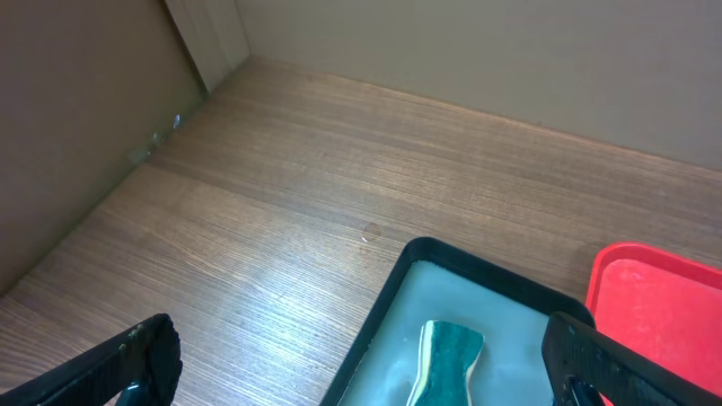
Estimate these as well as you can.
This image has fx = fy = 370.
Q1. Relative to the TCP, is the tray @ (656, 291) off to the right?
[A] Yes [B] No
A1. A

Q2. If the hand keeps moving straight where it points, how far until the fingertips are level with the tray @ (656, 291)?
[A] 22.9 cm [B] 14.1 cm
A2. A

